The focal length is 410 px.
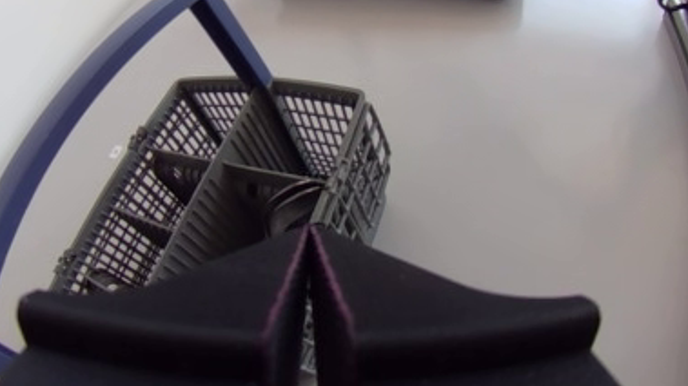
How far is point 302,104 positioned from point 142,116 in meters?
0.30

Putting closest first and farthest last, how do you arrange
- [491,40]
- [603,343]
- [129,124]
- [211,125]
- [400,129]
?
[603,343] → [211,125] → [400,129] → [491,40] → [129,124]

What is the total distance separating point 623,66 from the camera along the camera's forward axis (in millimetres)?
333

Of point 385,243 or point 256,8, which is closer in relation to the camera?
point 385,243

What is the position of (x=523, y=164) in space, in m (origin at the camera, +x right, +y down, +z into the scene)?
(0.147, -0.019, 0.313)

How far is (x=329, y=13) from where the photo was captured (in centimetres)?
47.2

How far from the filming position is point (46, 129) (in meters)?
0.12

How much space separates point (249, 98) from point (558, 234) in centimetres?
24.0

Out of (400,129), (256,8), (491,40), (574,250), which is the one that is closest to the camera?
(574,250)

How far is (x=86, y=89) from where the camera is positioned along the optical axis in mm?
131

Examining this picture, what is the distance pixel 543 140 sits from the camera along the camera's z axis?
0.32 meters

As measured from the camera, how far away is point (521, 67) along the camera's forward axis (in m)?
0.36

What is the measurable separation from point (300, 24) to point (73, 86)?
38.3 centimetres

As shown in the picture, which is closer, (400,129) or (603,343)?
(603,343)

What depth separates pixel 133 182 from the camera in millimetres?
268

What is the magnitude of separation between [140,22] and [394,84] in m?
0.27

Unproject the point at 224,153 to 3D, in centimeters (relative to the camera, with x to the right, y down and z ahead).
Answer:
(-7.1, -2.3, 23.8)

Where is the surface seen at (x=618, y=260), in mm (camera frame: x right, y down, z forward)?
(203, 58, 254)

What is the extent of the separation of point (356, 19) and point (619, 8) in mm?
329

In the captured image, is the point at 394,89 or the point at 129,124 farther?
the point at 129,124

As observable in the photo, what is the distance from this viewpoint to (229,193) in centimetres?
24.7

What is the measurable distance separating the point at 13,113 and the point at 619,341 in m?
0.81

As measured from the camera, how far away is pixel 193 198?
22.1cm
